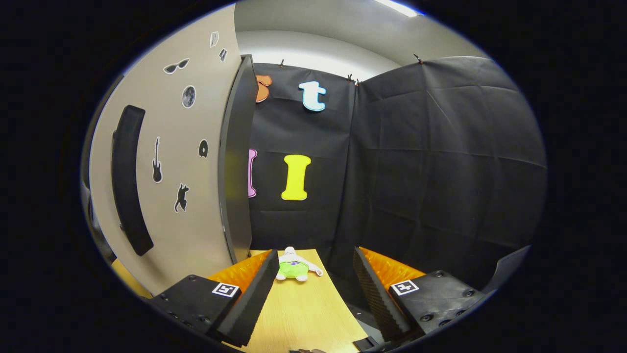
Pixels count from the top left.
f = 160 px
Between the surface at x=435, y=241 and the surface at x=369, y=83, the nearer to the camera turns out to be the surface at x=435, y=241.
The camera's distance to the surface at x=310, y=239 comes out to 99.7 cm.
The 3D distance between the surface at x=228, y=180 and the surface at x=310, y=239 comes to 79.7 cm.
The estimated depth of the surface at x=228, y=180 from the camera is 37.7 cm.
